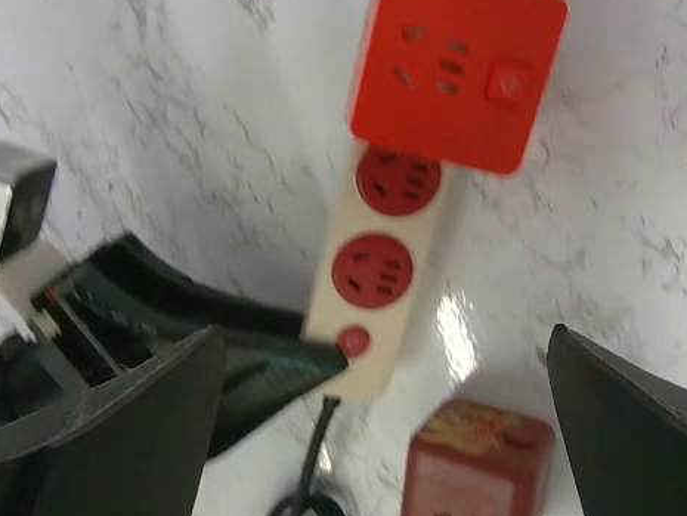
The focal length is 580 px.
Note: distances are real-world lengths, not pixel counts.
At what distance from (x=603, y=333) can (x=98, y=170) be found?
32.6 cm

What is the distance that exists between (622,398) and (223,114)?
0.29m

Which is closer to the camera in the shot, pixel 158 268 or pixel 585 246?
pixel 585 246

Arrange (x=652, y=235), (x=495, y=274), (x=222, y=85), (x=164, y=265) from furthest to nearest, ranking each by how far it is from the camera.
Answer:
(x=222, y=85), (x=164, y=265), (x=495, y=274), (x=652, y=235)

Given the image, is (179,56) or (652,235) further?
(179,56)

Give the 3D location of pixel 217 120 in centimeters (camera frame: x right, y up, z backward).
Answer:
(-7.2, 7.9, -34.1)

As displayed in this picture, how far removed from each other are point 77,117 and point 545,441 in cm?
35.0

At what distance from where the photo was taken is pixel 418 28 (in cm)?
17.5

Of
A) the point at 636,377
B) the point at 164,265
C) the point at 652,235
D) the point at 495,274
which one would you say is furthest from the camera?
the point at 164,265

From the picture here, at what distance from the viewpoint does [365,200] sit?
0.789ft

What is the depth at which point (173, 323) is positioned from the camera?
25.2 cm

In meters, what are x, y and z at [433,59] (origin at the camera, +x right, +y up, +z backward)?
(0.028, 0.061, -0.177)

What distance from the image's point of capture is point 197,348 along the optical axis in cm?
13.4

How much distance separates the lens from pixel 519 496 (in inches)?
8.79

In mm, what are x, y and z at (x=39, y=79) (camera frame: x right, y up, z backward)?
(-206, 122, -410)

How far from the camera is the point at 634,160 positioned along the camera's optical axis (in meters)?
0.24

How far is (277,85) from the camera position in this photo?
0.32 meters

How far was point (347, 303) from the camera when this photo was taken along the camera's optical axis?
0.26 m

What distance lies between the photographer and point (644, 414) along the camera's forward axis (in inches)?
3.52

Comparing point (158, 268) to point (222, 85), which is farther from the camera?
point (222, 85)

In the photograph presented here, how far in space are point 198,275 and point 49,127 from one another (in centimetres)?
15.8

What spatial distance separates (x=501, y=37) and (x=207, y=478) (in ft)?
1.08

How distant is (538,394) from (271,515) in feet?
0.57
